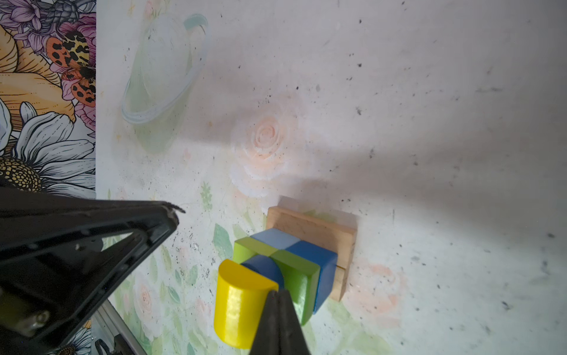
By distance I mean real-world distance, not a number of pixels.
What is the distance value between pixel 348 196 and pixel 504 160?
84 millimetres

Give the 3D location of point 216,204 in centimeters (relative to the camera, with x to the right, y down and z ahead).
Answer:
(-7.5, 1.9, 24.1)

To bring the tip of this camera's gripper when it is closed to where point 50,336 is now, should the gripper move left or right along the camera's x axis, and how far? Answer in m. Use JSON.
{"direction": "left", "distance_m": 0.106}

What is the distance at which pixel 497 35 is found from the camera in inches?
4.18

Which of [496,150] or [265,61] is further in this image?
[265,61]

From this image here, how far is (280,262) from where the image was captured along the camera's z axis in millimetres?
118

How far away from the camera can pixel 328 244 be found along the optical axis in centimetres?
14.8

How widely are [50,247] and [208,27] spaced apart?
256 millimetres

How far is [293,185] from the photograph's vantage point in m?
0.18

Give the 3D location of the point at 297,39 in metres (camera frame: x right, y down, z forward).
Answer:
(0.017, -0.120, 0.172)

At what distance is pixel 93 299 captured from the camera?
0.10m

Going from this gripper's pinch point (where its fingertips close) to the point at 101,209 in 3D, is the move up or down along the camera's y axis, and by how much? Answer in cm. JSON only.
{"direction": "up", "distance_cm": 4.2}

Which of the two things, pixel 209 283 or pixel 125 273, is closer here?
pixel 125 273

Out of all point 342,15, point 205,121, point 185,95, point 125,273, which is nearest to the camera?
point 125,273

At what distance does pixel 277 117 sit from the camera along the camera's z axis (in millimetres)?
187

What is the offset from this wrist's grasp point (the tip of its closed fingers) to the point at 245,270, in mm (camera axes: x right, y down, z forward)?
(-16, -9, 13)

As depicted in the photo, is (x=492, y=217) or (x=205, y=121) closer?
(x=492, y=217)

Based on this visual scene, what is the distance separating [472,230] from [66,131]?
73.8 cm

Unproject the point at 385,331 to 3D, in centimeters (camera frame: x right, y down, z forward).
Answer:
(7.6, 9.5, 14.2)

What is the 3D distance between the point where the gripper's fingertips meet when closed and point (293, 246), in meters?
0.05

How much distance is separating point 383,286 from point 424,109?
0.11 m

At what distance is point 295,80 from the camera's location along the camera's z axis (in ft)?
0.57

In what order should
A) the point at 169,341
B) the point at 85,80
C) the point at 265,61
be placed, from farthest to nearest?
the point at 85,80 → the point at 169,341 → the point at 265,61

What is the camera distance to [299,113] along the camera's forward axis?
6.83 inches

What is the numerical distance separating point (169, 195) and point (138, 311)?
0.25 m

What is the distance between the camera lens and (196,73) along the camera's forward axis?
10.00 inches

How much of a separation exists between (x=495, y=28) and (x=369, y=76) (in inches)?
2.44
